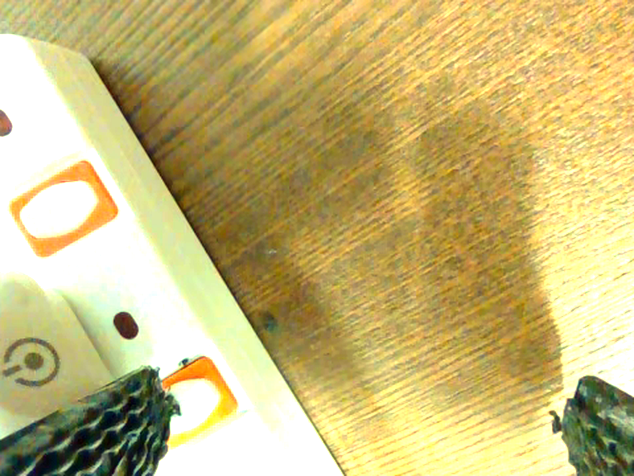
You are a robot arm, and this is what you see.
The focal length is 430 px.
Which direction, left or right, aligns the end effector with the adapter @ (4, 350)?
Left.

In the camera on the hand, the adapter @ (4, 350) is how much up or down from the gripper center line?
Up by 2.1 centimeters.

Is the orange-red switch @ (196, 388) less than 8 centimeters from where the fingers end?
Yes.

